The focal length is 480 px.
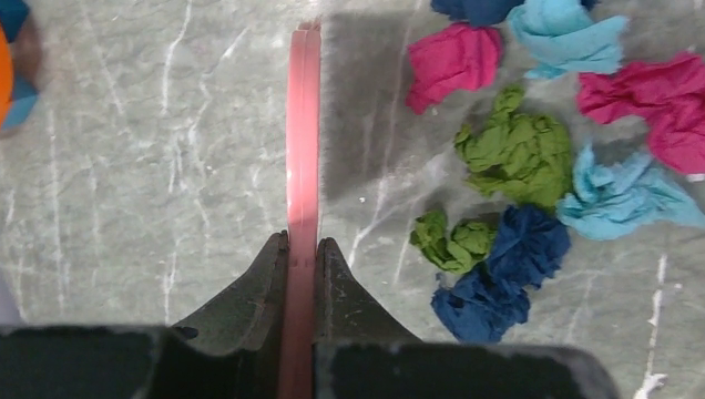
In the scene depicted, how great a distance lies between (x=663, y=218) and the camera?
0.235m

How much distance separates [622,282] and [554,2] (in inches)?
6.10

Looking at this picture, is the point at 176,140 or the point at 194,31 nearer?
the point at 194,31

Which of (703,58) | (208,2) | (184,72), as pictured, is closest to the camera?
(703,58)

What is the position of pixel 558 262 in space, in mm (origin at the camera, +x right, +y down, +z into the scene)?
(106, 32, 253)

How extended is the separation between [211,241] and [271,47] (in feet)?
0.471

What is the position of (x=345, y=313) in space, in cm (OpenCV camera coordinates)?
(-0.1, 2.1, 8.8)

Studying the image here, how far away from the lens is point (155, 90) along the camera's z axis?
0.290 metres

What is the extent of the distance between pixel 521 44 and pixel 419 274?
5.60 inches

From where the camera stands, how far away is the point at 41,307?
1.375 ft

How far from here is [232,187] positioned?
30.6 cm

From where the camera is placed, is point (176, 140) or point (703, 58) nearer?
point (703, 58)

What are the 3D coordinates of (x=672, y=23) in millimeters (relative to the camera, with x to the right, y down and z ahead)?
(136, -75, 208)

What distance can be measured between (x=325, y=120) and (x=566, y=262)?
154 mm

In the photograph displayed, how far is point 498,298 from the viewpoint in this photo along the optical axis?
0.882 ft

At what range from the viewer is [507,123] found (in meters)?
0.227

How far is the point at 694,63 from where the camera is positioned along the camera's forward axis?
192 millimetres

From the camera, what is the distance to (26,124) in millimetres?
332

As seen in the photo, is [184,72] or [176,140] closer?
[184,72]

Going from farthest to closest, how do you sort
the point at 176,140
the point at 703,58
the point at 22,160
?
the point at 22,160 > the point at 176,140 > the point at 703,58

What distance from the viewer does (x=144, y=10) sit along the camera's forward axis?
0.269 meters

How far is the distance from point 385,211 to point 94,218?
225 mm

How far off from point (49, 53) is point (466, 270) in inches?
11.64
